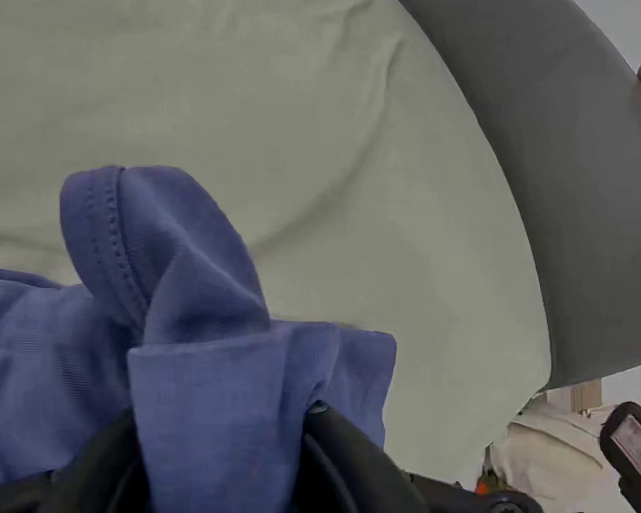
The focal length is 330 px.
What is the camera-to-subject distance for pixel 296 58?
31.1cm

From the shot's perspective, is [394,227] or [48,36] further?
[394,227]

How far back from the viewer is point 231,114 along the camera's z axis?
218 mm

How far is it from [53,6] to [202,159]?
0.179m

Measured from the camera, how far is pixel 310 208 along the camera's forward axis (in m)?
0.236

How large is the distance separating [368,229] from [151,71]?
0.684ft

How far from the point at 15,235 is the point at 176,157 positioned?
102mm

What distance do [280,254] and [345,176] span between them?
0.113 m

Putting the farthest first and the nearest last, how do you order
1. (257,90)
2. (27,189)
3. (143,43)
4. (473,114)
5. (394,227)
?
(473,114) > (394,227) > (257,90) > (143,43) > (27,189)

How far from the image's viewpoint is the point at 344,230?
0.257 meters

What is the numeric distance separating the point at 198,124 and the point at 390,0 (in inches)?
45.26

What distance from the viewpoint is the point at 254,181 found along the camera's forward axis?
20.9cm

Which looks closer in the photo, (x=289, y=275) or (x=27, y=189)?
(x=27, y=189)

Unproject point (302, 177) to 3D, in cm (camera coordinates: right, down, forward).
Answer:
(-1.2, -5.9, 24.2)

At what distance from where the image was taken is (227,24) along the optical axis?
25.9 centimetres

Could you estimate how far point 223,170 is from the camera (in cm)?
19.6

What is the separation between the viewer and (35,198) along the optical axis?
11.3 cm

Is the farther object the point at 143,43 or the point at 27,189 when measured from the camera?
the point at 143,43

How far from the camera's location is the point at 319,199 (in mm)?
247

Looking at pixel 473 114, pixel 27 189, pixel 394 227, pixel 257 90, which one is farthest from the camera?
pixel 473 114

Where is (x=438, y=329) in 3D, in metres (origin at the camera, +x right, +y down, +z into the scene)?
(0.119, 0.071, 0.316)

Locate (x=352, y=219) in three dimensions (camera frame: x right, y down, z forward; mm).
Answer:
(26, -29, 269)

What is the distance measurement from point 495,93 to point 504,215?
0.425 m
